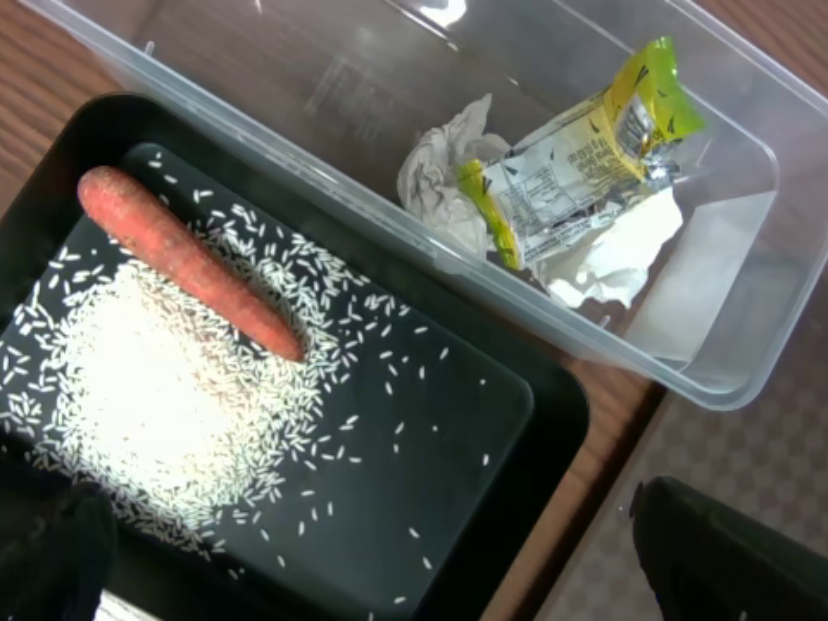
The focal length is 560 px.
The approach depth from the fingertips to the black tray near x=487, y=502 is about 0.15 m.
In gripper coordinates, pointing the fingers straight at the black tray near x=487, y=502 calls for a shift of 0.06 m to the right and 0.15 m down.
